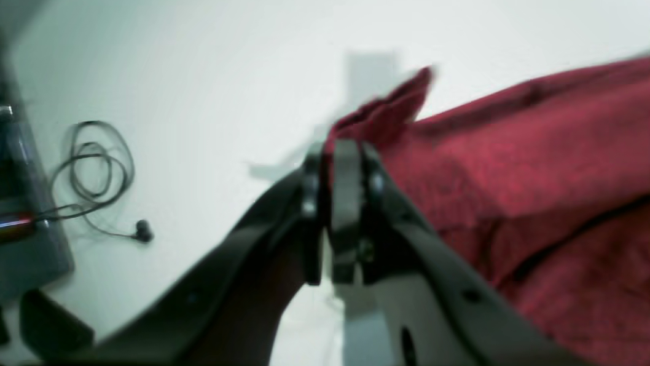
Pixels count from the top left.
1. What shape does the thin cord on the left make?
It is coiled into rough loops.
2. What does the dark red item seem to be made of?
It seems to be made of soft fabric.
3. So how far away from us is the spot at (555, 168) in this picture (centimetres)? Use a full sentence.
The image puts the spot at (555, 168) at a depth of 17.0 cm.
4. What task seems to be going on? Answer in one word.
Folding
